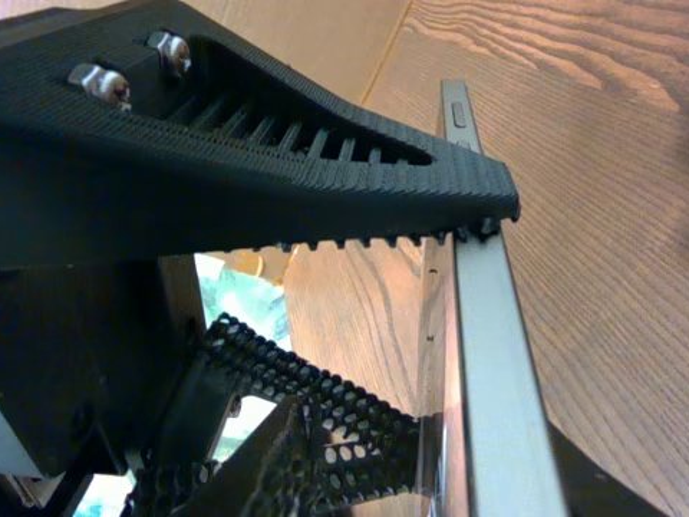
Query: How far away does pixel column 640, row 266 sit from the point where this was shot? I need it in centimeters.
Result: 20.7cm.
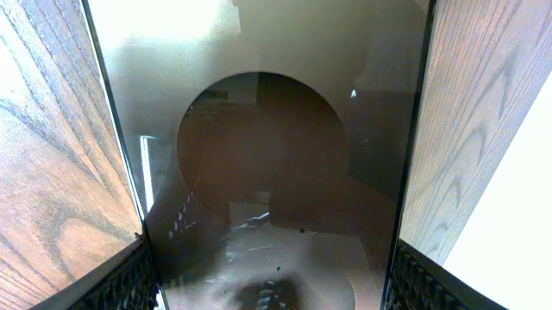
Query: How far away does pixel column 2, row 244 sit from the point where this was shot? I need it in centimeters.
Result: 21.0cm.
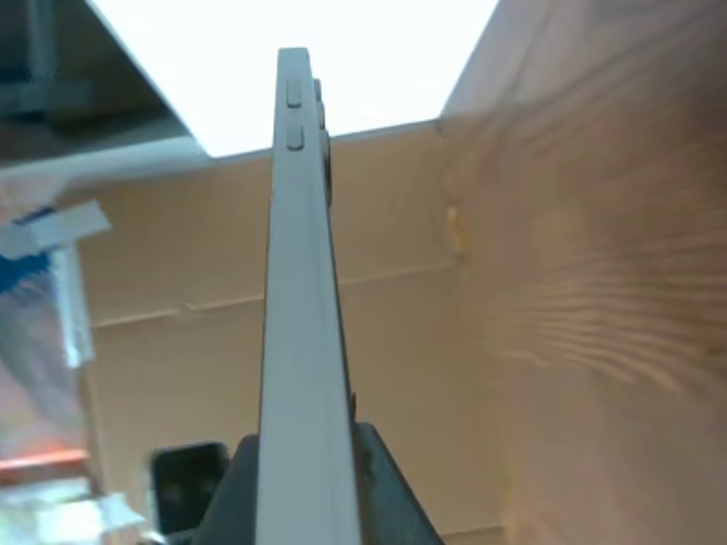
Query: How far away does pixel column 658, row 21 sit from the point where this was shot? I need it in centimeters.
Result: 33.9cm.
